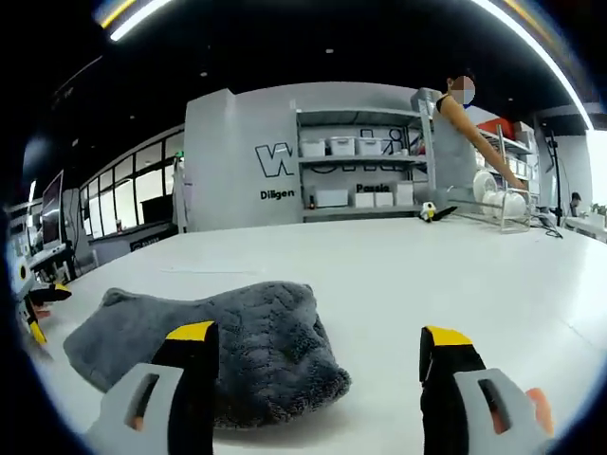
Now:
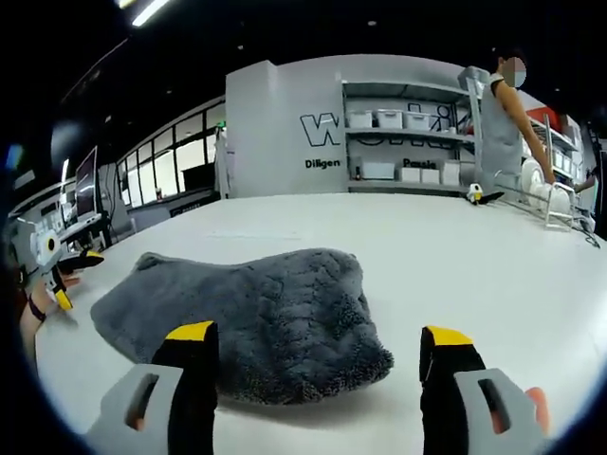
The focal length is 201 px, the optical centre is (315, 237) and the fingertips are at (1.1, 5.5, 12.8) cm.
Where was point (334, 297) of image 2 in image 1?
[289, 325]
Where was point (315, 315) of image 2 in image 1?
[273, 343]
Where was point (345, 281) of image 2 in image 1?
[299, 310]
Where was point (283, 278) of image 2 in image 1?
[240, 311]
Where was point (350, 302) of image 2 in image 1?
[304, 329]
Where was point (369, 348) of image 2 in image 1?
[324, 368]
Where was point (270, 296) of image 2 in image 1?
[230, 328]
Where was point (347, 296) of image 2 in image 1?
[301, 324]
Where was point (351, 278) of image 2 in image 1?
[304, 306]
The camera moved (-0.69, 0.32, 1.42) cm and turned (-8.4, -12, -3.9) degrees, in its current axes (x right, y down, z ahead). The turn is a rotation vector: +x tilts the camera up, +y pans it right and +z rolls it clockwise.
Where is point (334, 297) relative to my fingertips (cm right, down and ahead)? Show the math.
In image 1: (289, 325)
Lens distortion: small
With the camera's turn undone = (289, 325) rotated by (8.4, 12, 3.9) degrees = (327, 291)
Shift in x = 327 - 334 = -7 px, too small to triangulate
Depth ≈ 15.5 cm
Right of the camera ≈ 1.5 cm
Down from the camera ≈ 4.8 cm
Offset = (right, down, depth) - fingertips = (1.5, 4.8, 15.5) - (1.1, 5.5, 12.8) = (0.4, -0.7, 2.7) cm
Would the fingertips close on that exact spot? no
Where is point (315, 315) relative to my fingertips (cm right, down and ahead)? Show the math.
In image 1: (273, 343)
Lens distortion: too large to triangulate
Depth ≈ 13.9 cm
Right of the camera ≈ 0.0 cm
Down from the camera ≈ 5.7 cm
Offset = (right, down, depth) - fingertips = (0.0, 5.7, 13.9) - (1.1, 5.5, 12.8) = (-1.1, 0.2, 1.1) cm
Would the fingertips close on that exact spot? maybe
